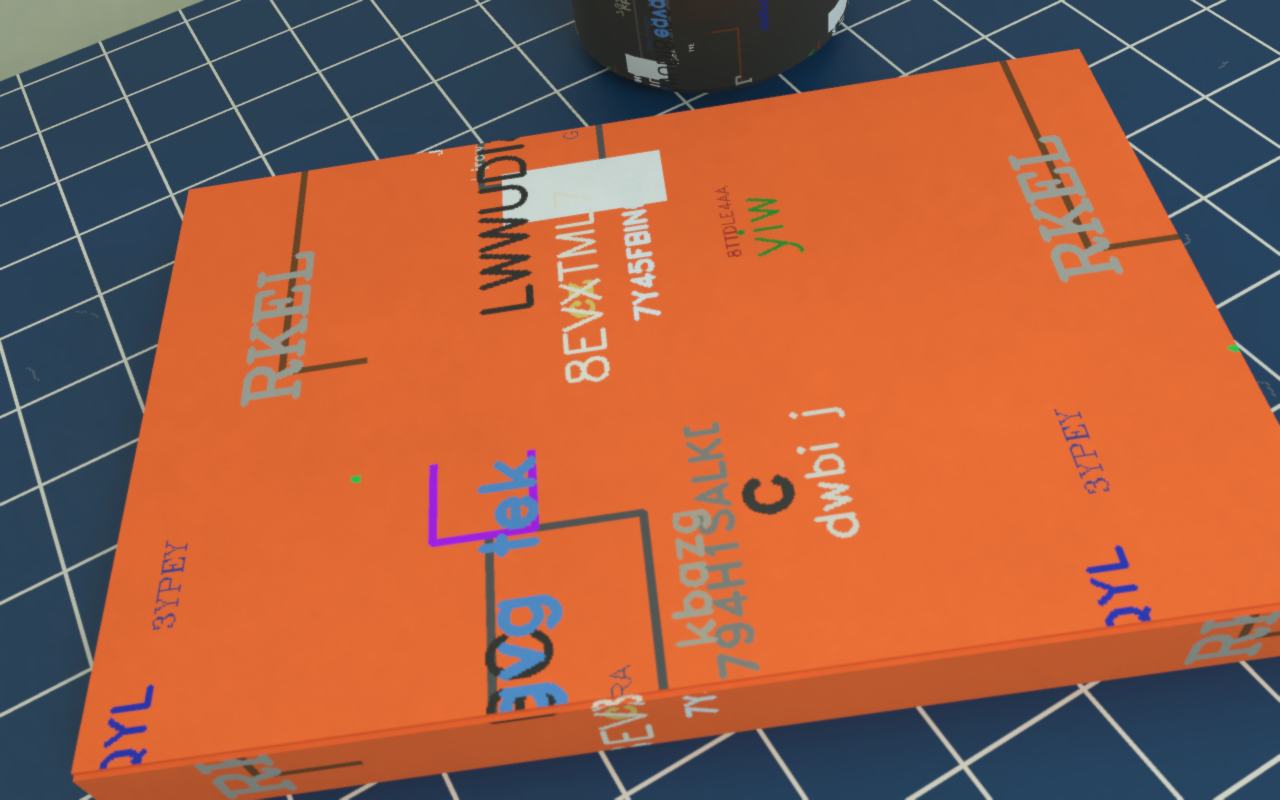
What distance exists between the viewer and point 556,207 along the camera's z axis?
0.278 m

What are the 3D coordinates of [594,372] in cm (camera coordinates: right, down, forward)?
(-0.9, -0.6, 24.6)

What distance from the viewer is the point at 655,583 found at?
0.705 ft

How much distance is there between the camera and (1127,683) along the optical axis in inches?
8.38

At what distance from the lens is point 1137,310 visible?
0.239 m

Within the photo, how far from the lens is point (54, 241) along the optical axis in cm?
32.1

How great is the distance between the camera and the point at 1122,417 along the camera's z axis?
224 millimetres

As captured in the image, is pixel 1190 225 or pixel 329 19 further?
pixel 329 19

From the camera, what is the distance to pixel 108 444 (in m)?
0.275

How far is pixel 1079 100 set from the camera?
0.914ft

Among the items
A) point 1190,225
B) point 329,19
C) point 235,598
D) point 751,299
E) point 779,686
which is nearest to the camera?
point 779,686

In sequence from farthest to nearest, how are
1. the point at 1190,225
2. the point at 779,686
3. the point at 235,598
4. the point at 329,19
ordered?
the point at 329,19 → the point at 1190,225 → the point at 235,598 → the point at 779,686

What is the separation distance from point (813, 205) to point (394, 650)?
130mm

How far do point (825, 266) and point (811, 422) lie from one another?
41mm

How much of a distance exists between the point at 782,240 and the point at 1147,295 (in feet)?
0.242

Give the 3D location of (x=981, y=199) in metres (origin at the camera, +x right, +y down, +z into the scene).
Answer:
(0.073, -0.043, 0.263)

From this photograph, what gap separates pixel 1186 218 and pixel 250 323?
21.0 cm

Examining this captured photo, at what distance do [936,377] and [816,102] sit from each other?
8.6 cm

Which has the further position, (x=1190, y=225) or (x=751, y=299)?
(x=1190, y=225)

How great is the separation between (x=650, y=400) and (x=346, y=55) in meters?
0.176

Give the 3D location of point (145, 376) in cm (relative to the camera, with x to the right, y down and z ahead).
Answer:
(-11.5, -0.5, 28.7)

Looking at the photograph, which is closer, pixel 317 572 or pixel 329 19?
pixel 317 572

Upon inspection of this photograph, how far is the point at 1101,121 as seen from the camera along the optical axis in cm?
27.3
